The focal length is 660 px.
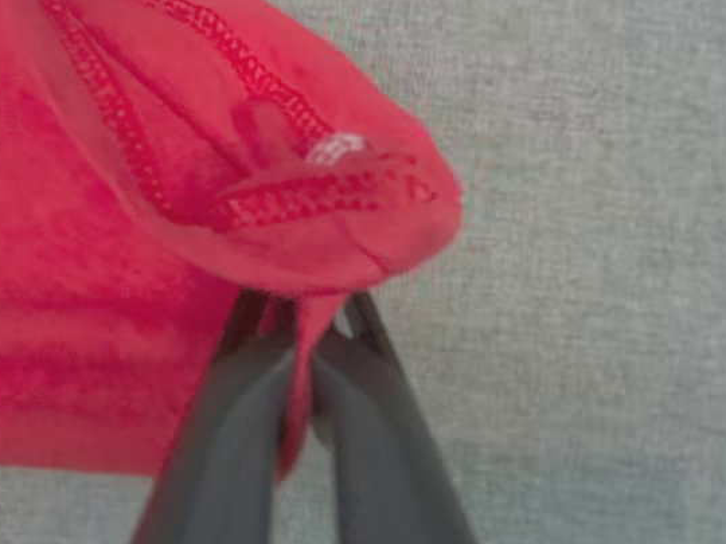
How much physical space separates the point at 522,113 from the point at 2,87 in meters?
0.120

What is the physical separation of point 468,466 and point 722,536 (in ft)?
0.201

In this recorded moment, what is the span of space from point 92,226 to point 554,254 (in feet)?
0.345

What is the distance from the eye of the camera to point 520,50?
0.152m

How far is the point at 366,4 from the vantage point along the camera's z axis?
0.483 feet

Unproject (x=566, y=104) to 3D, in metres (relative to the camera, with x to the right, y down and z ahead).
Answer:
(0.046, -0.039, 0.154)

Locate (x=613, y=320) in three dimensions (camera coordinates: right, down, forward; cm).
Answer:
(5.6, 1.0, 15.9)

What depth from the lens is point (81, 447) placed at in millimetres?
150

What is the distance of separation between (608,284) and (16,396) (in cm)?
13.8

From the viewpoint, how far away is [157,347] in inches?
5.79

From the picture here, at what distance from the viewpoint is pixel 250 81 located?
141mm

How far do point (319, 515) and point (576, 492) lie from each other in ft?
0.192

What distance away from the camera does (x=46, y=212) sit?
0.467 ft

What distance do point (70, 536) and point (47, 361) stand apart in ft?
0.134

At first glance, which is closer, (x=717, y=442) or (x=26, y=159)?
(x=26, y=159)

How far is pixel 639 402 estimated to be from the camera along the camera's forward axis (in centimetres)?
16.2

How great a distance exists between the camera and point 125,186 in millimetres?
135

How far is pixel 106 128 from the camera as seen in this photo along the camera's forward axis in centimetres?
13.8

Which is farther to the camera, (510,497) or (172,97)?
(510,497)

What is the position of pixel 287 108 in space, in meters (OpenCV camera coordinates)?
(-0.016, -0.036, 0.140)

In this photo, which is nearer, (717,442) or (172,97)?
(172,97)
